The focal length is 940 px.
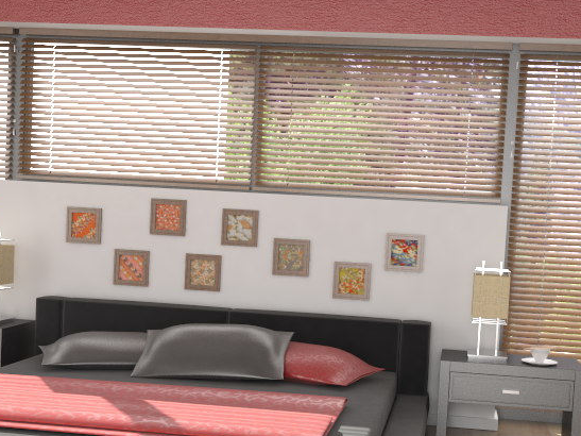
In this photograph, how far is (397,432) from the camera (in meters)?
4.02

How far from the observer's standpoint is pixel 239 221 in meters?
5.20

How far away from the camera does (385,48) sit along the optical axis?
5358mm

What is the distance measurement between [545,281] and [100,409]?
274 cm

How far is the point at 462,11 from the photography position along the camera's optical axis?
5.08 m

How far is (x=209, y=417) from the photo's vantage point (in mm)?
3408

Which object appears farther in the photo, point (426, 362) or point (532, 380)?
point (426, 362)

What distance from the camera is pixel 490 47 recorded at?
17.1ft

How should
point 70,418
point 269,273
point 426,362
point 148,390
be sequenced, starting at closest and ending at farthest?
point 70,418 < point 148,390 < point 426,362 < point 269,273

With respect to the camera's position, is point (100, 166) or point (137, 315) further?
point (100, 166)

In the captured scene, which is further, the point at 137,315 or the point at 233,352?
the point at 137,315

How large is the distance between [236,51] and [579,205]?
2.13 meters

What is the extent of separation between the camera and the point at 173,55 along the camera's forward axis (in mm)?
5562

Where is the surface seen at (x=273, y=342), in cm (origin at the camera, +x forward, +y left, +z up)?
(450, 8, -60)

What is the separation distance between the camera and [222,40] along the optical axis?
18.1 ft

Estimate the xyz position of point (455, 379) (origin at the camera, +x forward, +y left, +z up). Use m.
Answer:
(4.56, -0.81, -0.79)

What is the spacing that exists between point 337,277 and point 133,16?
186cm

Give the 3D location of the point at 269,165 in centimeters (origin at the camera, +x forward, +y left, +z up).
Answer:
(545, 12, 30)

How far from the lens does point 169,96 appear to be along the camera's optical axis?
18.4 ft

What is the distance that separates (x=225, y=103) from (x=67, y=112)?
37.9 inches

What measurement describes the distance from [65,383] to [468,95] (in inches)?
107

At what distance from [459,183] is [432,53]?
738 mm

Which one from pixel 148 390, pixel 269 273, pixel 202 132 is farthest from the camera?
pixel 202 132
